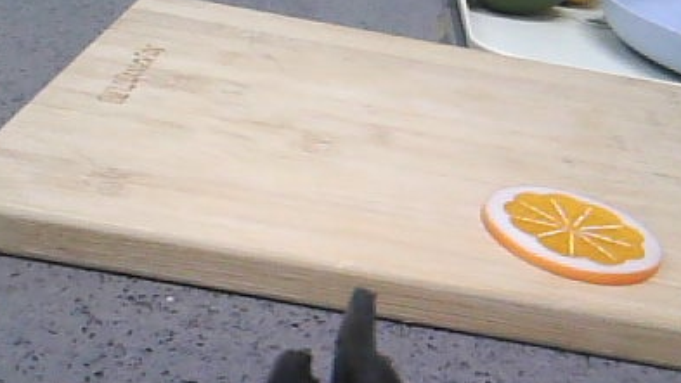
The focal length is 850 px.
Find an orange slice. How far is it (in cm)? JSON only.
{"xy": [565, 233], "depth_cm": 27.9}
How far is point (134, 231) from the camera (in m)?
0.25
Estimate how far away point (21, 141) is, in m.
0.28
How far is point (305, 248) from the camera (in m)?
0.25
